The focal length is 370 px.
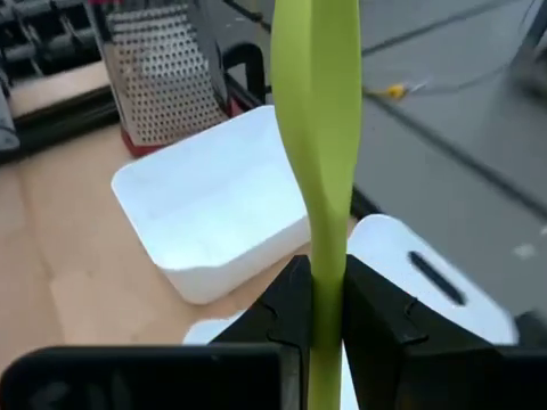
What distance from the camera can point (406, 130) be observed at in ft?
6.022

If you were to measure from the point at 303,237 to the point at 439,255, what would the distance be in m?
0.128

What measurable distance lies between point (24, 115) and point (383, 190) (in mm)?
1345

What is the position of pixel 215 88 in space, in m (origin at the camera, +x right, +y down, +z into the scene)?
(-0.070, -0.143, 0.456)

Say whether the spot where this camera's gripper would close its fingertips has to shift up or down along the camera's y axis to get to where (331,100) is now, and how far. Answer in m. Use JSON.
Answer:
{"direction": "up", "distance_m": 0.044}

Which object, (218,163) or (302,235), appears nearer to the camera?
(302,235)

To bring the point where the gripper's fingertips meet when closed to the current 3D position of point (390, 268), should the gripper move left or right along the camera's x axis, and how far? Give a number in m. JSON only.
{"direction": "right", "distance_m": 0.082}

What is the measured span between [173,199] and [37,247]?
0.513 feet

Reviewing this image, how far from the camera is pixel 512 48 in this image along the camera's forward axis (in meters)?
2.313

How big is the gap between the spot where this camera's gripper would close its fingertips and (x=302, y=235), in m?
0.248

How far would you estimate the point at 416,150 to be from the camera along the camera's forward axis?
1733 mm

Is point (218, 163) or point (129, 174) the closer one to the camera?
point (129, 174)

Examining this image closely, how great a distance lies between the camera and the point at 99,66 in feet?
1.963

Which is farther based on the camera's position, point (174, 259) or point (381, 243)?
point (174, 259)

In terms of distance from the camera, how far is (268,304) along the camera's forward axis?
0.240ft

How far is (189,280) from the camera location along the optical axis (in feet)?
0.984

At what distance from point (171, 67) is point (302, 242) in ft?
0.807

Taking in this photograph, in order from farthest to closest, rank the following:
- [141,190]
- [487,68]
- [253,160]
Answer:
[487,68] > [253,160] > [141,190]

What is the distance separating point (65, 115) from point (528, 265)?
1509mm

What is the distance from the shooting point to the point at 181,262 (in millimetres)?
370

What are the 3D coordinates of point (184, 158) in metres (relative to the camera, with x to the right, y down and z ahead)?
(-0.086, -0.044, 0.359)

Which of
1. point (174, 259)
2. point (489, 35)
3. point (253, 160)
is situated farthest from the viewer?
point (489, 35)

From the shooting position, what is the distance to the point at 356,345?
7.9cm

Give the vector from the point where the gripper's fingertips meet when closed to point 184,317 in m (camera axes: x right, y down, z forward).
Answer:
(-0.096, 0.083, 0.230)

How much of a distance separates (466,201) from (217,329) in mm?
1534

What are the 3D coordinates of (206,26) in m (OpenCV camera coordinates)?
(-0.072, -0.194, 0.403)

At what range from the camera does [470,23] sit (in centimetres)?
256.1
